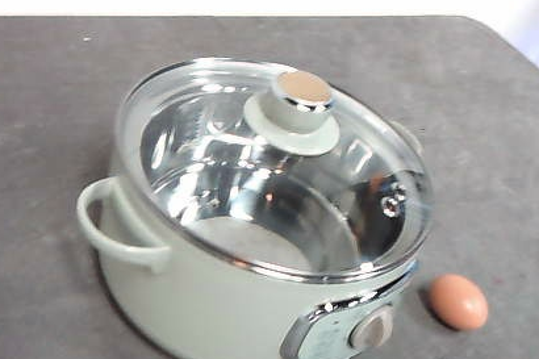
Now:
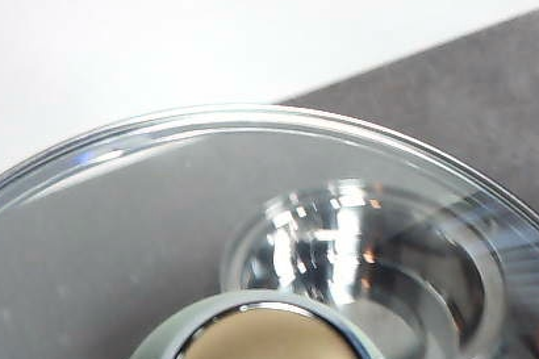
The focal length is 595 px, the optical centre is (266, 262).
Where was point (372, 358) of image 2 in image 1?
moved
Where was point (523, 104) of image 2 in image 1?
[437, 88]
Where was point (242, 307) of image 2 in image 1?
moved
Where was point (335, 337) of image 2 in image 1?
moved
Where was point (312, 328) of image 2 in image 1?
moved
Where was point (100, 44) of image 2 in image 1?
out of view
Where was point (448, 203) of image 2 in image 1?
moved
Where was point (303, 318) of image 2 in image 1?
moved
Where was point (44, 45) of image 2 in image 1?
out of view
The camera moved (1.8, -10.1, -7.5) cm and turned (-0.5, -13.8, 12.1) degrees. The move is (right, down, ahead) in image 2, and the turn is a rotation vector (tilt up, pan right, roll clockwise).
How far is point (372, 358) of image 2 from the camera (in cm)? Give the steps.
Same point in image 1: it moved, so can't triangulate
Depth ~ 11.6 cm
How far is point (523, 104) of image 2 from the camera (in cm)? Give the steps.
Same point in image 1: (437, 88)
Lens distortion: small
With the camera's turn undone = (437, 88) rotated by (0.5, 13.8, -12.1) degrees = (559, 14)
Disparity in y = 14 - 104 = -90 px
Pixels from centre = 14 - 262 = -248 px
Depth = (focal length * move down - pixels from centre * move ahead) / disparity = (595 * (-10.1) - (-248) * (-7.5)) / (-90) = (-6009.5 - 1860) / (-90) = -7869.5 / (-90) = 87.4 cm
